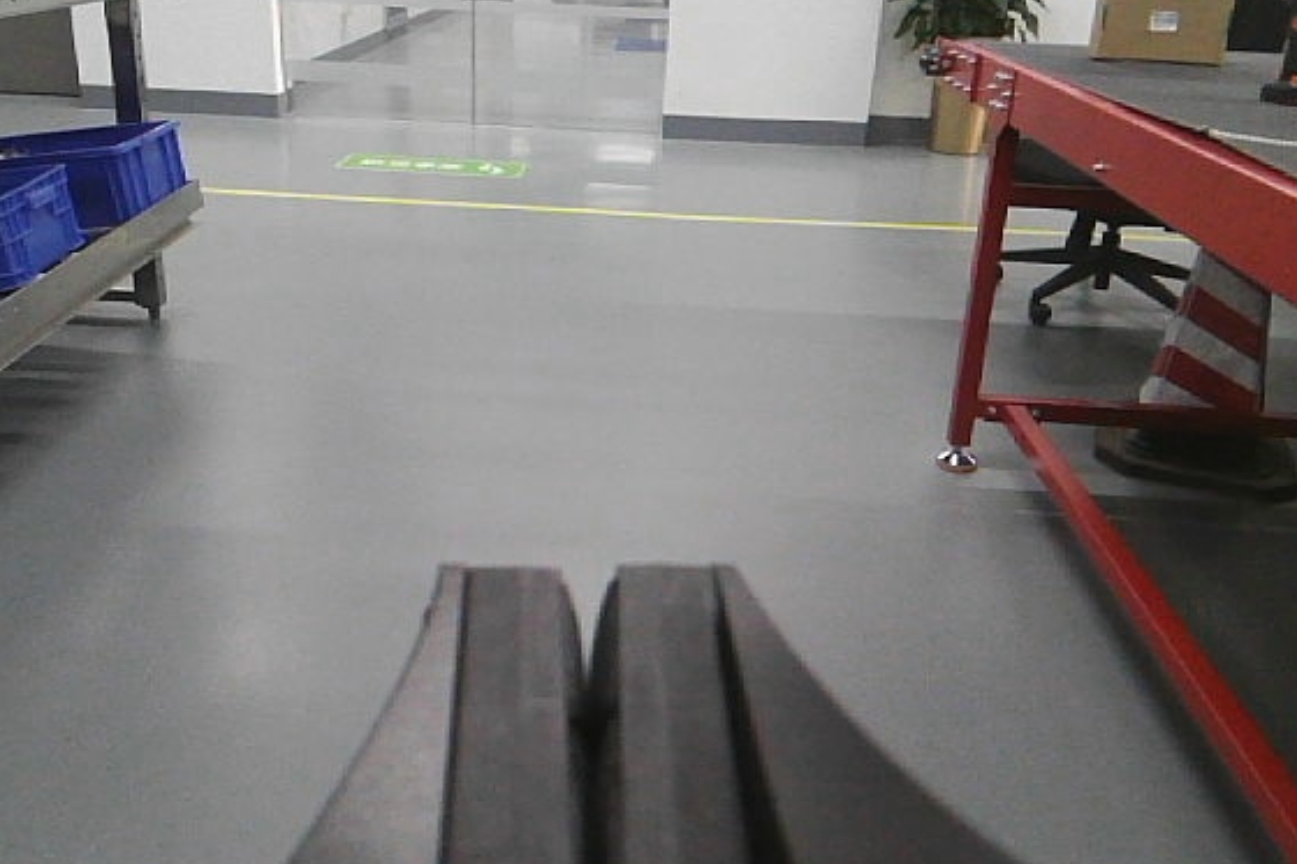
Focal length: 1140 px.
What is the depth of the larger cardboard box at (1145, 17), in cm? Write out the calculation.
Real size ≈ 25.3 cm
Opposite edges: (1097, 15), (1229, 22)
Size in pixels = √((1229 - 1097)² + (22 - 15)²) = 132 px
Distance from the camera = focal length × real size / size in pixels = 1140 × 25.3 / 132 = 218.5 cm
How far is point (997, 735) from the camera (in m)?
1.526
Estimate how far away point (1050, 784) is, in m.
1.444
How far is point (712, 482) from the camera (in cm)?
216.0
